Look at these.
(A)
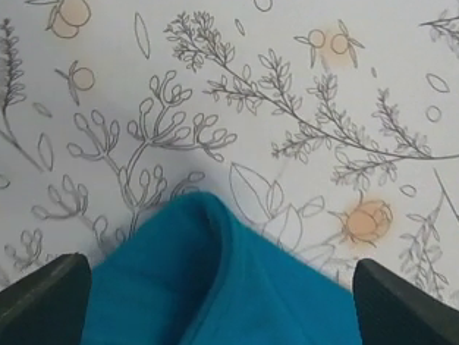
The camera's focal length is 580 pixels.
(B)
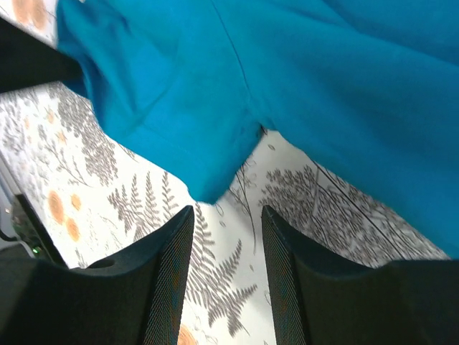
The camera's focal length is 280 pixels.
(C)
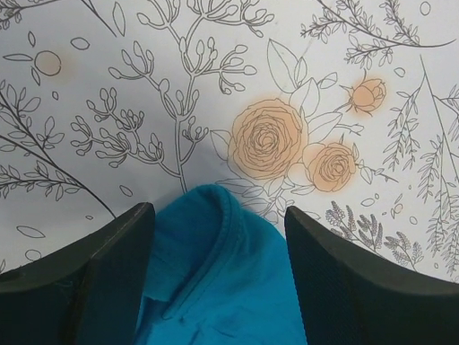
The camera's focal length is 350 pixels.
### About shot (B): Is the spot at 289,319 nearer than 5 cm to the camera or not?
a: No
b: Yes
a

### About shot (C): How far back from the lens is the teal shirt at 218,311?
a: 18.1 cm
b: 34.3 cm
a

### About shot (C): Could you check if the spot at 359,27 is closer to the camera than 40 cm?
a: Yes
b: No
a

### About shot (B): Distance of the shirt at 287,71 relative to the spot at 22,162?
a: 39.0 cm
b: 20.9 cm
a

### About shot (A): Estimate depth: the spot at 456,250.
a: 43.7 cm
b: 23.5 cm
b

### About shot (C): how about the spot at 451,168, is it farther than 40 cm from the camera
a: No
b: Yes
a

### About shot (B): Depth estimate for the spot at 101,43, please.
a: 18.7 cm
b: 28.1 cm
a

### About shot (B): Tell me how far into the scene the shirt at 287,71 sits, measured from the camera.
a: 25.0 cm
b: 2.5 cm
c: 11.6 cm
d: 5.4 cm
c

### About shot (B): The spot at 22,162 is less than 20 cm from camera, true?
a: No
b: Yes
a

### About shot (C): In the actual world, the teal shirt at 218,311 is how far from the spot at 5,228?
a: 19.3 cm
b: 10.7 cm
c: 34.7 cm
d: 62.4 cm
b

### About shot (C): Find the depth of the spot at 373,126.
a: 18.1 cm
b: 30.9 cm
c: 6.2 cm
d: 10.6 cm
a

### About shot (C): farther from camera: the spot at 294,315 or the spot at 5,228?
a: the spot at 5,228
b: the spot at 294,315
b

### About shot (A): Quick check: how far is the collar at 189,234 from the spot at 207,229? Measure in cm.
0.6 cm

